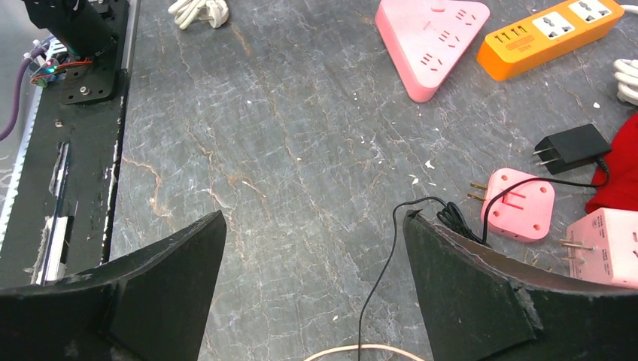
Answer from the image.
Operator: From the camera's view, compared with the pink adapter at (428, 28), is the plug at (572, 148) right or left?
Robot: right
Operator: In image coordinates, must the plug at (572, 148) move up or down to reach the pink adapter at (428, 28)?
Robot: up
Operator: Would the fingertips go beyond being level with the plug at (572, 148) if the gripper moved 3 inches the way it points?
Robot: no
